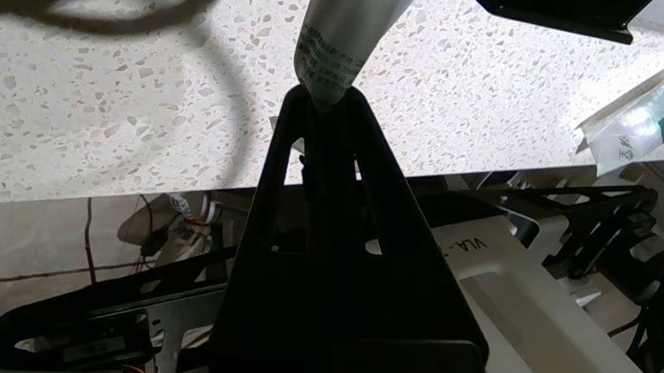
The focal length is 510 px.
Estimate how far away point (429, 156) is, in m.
0.313
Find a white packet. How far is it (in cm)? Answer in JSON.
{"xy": [629, 127], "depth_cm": 34.8}
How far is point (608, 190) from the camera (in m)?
0.644
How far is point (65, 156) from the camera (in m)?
0.201
